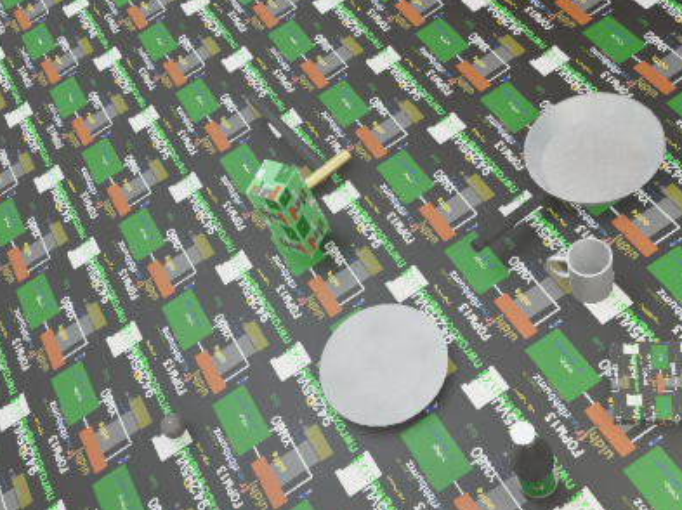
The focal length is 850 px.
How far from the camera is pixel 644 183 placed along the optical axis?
1412 mm

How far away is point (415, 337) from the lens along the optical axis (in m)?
1.431

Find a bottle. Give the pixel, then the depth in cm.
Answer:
[533, 465], 110.9 cm

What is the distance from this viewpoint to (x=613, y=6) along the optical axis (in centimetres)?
169.0

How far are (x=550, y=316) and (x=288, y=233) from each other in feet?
1.583

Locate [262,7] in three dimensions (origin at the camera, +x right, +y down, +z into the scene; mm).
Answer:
(-178, -566, 1989)

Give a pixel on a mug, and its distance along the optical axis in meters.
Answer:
(587,262), 1.396 meters

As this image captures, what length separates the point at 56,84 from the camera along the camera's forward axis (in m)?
2.060

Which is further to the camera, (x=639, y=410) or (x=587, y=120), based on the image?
(x=587, y=120)

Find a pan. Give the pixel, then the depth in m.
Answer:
(587, 155), 1.522 m

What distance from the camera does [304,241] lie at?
1.548 metres

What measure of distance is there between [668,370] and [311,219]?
662 millimetres

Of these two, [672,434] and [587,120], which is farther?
[587,120]

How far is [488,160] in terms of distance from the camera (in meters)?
1.585

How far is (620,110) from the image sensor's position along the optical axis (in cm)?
152.8

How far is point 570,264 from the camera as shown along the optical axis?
53.55 inches

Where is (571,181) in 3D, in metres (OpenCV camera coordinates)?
(0.409, -0.131, 1.504)

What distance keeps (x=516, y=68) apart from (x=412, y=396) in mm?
707

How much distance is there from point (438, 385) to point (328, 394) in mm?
184

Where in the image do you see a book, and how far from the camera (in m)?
[677,382], 1.244 m
